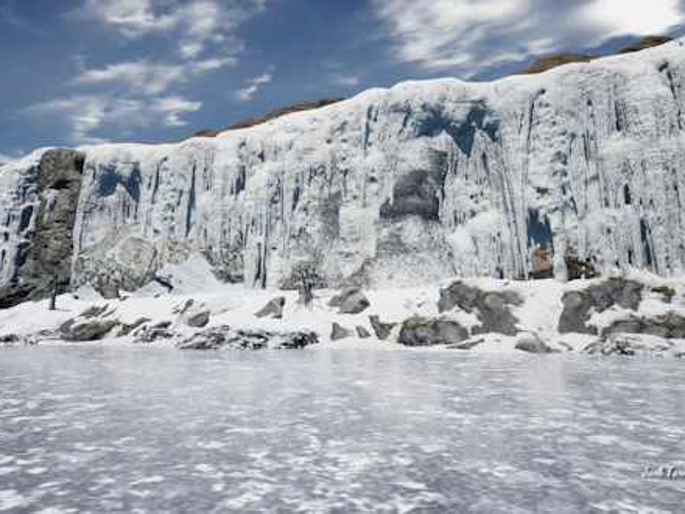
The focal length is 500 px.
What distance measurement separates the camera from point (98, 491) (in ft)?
12.2

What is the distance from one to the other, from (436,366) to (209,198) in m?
28.2

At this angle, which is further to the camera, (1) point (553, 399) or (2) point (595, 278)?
(2) point (595, 278)

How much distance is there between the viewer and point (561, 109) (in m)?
28.3

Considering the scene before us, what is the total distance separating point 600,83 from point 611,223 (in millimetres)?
7904

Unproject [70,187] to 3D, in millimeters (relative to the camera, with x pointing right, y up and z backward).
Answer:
(-22220, 5668, -39928)

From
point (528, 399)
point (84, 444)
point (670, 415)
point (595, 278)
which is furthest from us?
point (595, 278)

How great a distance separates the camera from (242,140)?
38180mm

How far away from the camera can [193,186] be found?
127ft

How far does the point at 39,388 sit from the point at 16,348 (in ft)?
58.2

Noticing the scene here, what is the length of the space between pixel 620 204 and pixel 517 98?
29.2ft

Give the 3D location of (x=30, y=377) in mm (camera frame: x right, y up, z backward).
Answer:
(-7119, -2749, -11099)

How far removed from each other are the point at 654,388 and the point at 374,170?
24.9 m

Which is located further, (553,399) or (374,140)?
(374,140)

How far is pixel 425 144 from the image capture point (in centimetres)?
3199

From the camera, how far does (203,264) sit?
117 ft

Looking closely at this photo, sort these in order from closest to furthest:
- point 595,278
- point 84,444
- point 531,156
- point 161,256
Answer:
point 84,444 → point 595,278 → point 531,156 → point 161,256

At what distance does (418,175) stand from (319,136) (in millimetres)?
8103

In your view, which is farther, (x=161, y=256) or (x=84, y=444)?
(x=161, y=256)

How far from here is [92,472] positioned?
13.6ft

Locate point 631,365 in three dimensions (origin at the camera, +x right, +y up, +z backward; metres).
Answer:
(7.80, -2.93, -13.85)

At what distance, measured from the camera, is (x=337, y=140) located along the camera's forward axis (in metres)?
34.5

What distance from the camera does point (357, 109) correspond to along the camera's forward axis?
3422 centimetres
